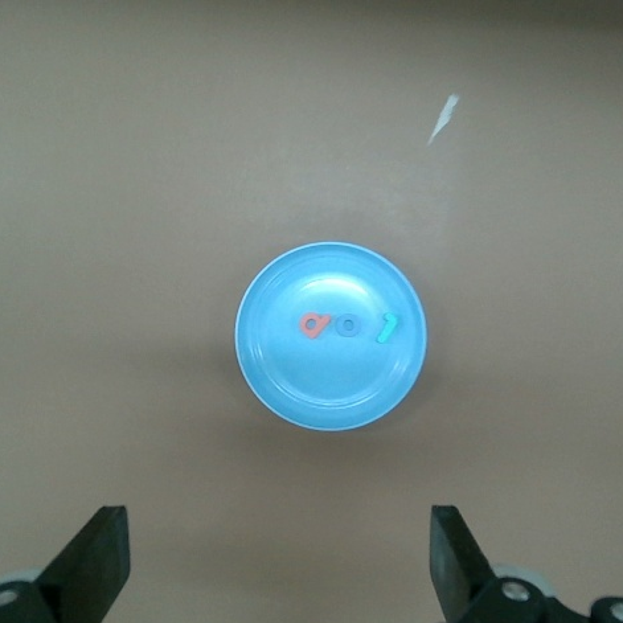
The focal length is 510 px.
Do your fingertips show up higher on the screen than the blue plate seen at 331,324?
no
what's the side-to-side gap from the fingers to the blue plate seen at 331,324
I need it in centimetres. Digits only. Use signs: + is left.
-2.8
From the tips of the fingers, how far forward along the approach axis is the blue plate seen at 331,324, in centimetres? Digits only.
38.7
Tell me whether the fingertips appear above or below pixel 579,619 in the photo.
above
